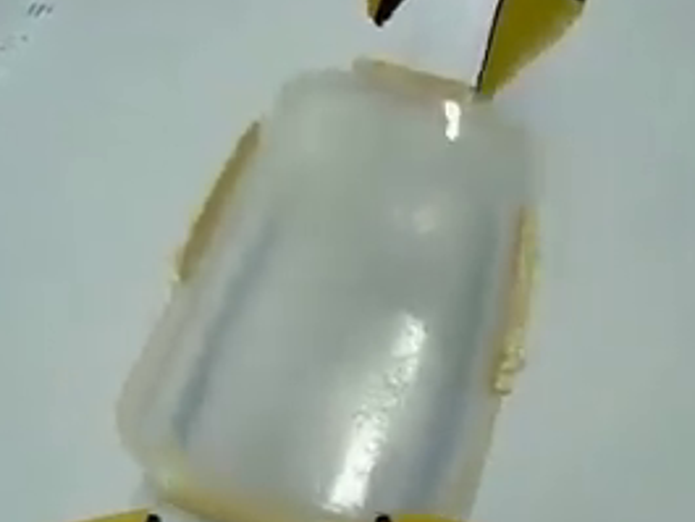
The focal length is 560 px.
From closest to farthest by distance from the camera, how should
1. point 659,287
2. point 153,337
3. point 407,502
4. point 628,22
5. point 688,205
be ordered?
point 407,502
point 153,337
point 659,287
point 688,205
point 628,22

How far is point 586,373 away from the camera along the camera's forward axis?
233mm

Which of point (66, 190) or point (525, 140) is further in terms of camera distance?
point (525, 140)

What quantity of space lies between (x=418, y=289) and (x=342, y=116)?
0.11 metres

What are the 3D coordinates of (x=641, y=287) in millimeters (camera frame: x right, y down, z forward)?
(151, 13, 255)

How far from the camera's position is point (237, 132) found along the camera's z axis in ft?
0.96

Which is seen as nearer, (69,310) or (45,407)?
(45,407)

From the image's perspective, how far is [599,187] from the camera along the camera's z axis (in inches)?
11.19

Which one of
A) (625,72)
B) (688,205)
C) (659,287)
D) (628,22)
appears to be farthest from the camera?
(628,22)

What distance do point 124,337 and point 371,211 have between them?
0.13 meters

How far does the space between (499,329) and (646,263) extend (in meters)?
0.10

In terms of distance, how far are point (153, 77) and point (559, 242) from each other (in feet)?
0.83

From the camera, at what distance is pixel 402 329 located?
0.24 m

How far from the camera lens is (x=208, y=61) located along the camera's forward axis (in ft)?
1.05

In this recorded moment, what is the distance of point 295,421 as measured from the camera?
0.720ft

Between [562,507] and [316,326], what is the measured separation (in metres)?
0.13

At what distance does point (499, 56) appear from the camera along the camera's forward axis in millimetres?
172

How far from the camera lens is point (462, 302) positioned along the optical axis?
0.815 ft

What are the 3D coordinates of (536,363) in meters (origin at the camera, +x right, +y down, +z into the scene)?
(0.085, 0.045, 0.235)

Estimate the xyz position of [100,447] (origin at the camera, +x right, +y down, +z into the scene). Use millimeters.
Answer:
(-102, 79, 208)

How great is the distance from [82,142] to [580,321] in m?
0.28

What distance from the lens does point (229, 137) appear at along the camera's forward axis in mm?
290
